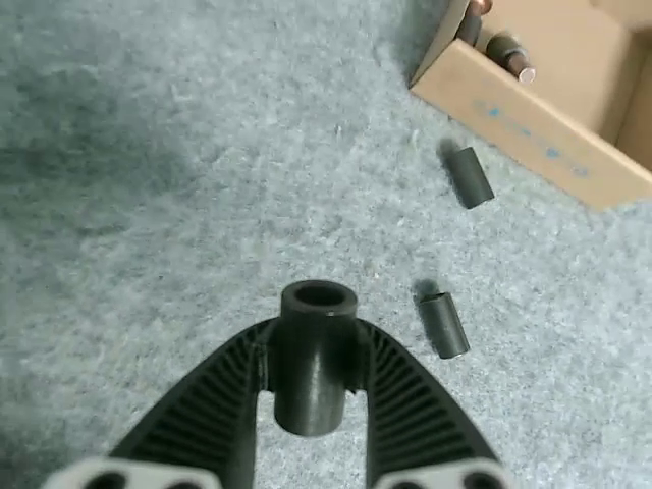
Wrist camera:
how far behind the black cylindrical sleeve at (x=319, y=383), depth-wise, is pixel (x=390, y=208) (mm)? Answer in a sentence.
The depth gap between the black cylindrical sleeve at (x=319, y=383) and the farther pixel (x=390, y=208) is 153 mm.
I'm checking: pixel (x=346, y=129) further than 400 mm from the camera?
no
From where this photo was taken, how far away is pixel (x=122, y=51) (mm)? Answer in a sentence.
The camera is separated from pixel (x=122, y=51) by 238 mm.
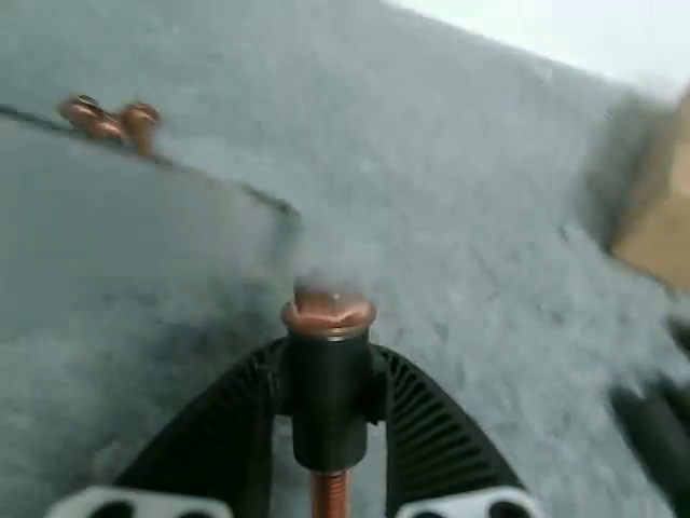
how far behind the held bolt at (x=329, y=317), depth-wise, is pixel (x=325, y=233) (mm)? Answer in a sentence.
The depth gap between the held bolt at (x=329, y=317) and the farther pixel (x=325, y=233) is 133 mm.
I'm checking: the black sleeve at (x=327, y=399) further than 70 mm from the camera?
yes
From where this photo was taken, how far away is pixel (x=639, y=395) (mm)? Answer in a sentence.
The camera is separated from pixel (x=639, y=395) by 209 mm.
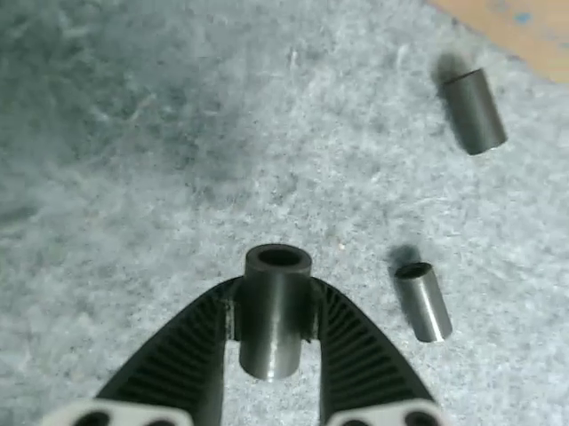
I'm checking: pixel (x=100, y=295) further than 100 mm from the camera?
yes
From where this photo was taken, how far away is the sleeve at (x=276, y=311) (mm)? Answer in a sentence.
The camera is separated from the sleeve at (x=276, y=311) by 113 mm.
